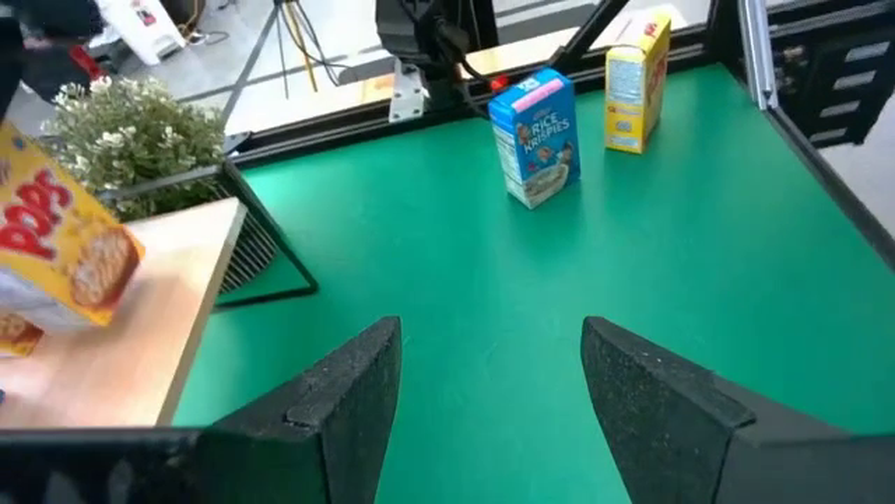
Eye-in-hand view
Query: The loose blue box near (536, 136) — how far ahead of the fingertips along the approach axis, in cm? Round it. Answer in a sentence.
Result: The fingertips would draw even with the loose blue box near (536, 136) after a forward move of 35 centimeters.
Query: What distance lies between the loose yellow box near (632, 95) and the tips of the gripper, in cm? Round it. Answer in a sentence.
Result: The gap from the gripper tips to the loose yellow box near (632, 95) is around 43 centimeters.
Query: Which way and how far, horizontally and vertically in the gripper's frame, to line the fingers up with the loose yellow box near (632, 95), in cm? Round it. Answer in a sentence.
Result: To center the loose yellow box near (632, 95) on the tool axis, the gripper moves 17 centimeters right and 5 centimeters up.
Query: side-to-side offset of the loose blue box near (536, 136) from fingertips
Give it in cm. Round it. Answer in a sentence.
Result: To line the gripper up with the loose blue box near (536, 136), it needs to move 7 centimeters right.
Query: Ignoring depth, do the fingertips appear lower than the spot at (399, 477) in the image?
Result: No.
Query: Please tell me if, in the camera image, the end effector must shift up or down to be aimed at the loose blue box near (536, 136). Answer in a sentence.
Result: In my own camera frame, to point at the loose blue box near (536, 136) I have to go up.
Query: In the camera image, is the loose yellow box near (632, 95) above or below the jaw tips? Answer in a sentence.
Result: The loose yellow box near (632, 95) appears above the jaw tips in the camera image.
